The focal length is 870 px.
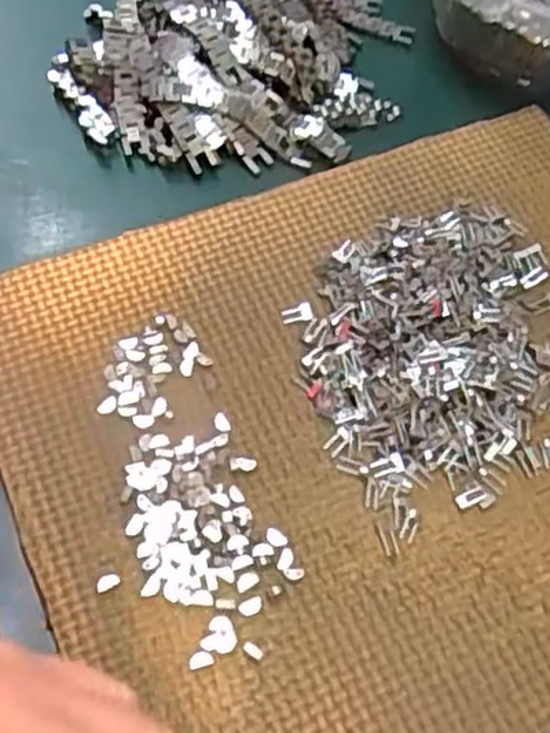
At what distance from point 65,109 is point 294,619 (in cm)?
23.1

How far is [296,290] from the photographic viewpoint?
1.078 feet

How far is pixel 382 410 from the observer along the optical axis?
0.997ft

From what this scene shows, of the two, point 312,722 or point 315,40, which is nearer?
point 312,722

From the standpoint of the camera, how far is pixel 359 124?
0.380 meters

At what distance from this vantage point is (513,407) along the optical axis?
310 millimetres

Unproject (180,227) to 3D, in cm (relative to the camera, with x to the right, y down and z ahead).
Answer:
(-3.7, -5.5, 33.9)

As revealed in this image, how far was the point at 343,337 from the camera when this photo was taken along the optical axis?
0.315m

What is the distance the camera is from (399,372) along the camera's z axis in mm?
310

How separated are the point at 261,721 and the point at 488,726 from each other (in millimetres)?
67

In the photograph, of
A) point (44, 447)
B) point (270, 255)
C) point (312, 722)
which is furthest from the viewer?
point (270, 255)

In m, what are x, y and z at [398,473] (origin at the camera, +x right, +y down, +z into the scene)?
(0.042, 0.036, 0.297)

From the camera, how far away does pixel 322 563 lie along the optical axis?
0.931 feet

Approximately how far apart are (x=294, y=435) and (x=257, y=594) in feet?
0.180

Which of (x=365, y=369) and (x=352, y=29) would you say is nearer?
(x=365, y=369)

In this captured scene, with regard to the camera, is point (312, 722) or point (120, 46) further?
point (120, 46)

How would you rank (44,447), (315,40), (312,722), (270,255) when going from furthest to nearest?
(315,40) → (270,255) → (44,447) → (312,722)

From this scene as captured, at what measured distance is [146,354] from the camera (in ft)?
1.012

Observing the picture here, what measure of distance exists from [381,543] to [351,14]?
257 mm

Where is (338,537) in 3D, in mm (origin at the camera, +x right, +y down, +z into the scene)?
(21, 55, 289)

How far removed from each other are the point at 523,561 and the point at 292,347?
10.7 cm

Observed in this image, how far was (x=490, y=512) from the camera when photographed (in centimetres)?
29.6

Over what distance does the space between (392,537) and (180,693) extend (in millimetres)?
81
